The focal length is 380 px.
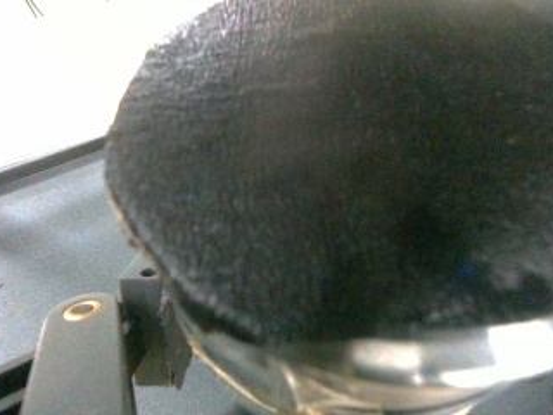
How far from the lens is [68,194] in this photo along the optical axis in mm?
162

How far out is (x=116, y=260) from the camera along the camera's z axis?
0.478ft

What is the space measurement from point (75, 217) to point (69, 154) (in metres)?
0.032

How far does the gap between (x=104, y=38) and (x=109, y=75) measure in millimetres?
37

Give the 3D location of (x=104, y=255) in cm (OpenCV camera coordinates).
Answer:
(-6.6, 1.8, 14.6)

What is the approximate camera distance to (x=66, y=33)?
23.7 cm

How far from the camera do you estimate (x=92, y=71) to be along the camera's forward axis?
21.8cm

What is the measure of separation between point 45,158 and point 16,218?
0.029 metres

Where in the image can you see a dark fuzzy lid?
(391,173)

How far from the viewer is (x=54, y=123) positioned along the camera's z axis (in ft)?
0.638

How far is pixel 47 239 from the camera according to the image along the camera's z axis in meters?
0.150

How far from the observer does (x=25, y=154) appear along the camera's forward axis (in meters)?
0.167

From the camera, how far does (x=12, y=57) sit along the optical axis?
22.3 cm

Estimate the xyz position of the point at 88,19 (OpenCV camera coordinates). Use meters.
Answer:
(-0.121, -0.121, 0.246)

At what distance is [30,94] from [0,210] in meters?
0.083
